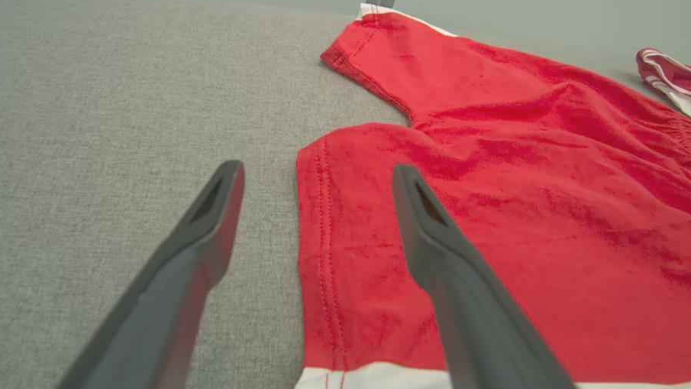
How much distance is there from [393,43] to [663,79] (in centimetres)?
29.8

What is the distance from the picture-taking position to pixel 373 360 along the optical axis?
0.153 metres

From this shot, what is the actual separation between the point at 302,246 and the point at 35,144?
6.20 inches

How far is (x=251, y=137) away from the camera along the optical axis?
8.84 inches

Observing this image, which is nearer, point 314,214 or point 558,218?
point 314,214

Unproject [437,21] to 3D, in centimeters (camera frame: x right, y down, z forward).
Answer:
(19.6, -36.3, 77.3)

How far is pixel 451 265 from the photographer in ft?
0.251

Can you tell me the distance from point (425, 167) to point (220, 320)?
138 mm

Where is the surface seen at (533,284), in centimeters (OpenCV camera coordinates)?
(9.5, 4.5, 20.4)

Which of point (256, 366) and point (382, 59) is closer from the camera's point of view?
point (256, 366)

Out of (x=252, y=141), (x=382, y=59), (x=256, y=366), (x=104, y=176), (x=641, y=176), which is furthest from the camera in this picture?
(x=382, y=59)

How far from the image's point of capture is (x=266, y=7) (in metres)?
0.378

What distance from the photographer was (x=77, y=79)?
22.6 cm

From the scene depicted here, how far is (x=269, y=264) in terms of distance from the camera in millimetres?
178

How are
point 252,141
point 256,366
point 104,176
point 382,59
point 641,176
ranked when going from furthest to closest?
point 382,59 > point 641,176 > point 252,141 > point 104,176 > point 256,366

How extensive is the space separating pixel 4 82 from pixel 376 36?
302mm

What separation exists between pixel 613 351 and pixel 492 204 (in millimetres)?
87

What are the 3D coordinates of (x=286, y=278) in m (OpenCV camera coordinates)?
(-0.027, 0.039, 0.177)

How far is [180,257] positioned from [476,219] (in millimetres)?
181

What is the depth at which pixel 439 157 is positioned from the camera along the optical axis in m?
0.227

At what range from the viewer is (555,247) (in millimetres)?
220

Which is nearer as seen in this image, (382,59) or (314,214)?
(314,214)

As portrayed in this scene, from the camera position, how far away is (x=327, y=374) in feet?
0.477
